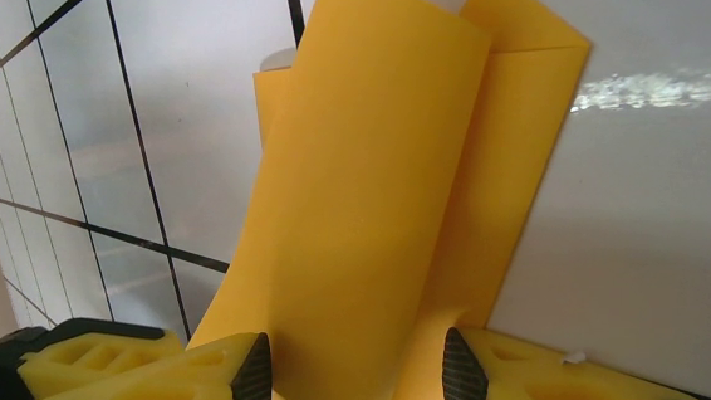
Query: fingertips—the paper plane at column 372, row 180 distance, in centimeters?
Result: Around 3.6 centimeters
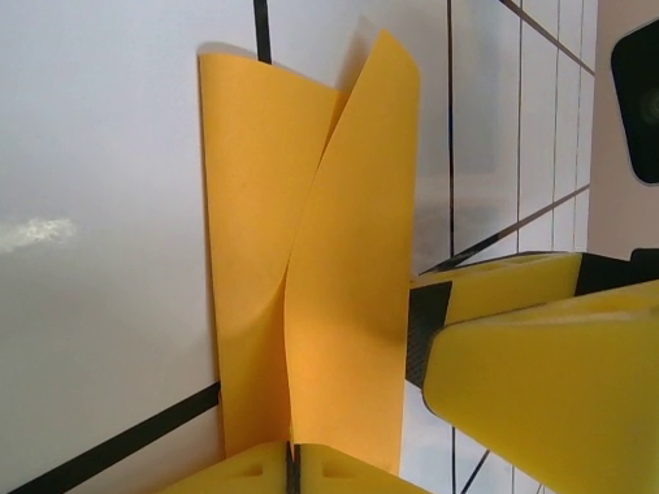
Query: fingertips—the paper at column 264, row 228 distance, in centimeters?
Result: Around 4.4 centimeters
